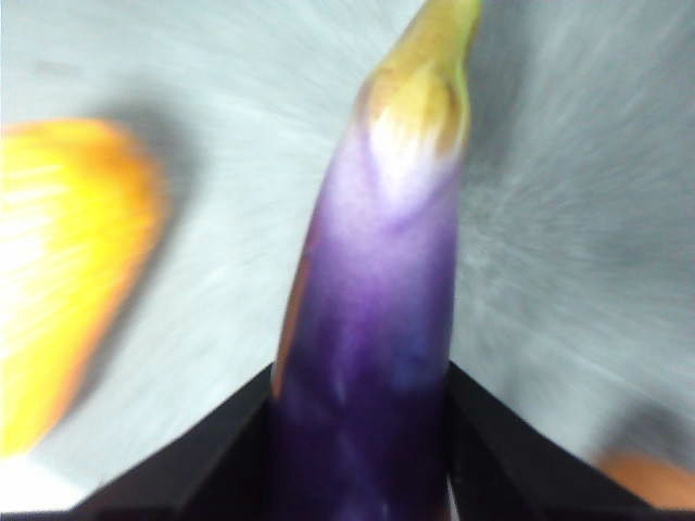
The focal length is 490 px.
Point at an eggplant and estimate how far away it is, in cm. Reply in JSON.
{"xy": [369, 327], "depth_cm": 8.0}
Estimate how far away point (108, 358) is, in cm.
17.3
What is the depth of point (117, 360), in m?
0.173
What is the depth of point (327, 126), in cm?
14.2
